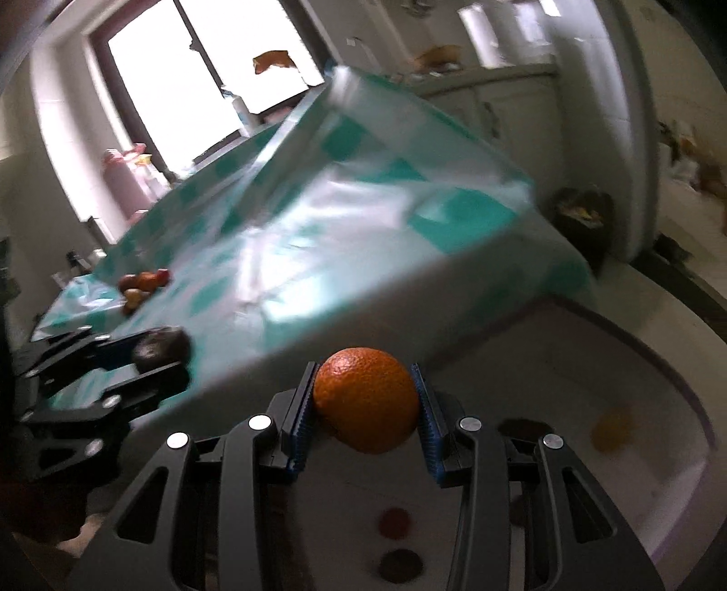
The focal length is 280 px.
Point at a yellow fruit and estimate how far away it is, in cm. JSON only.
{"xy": [364, 393], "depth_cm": 8.8}
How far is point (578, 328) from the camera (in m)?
0.21
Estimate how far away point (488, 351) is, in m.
0.25
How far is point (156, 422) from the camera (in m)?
0.14
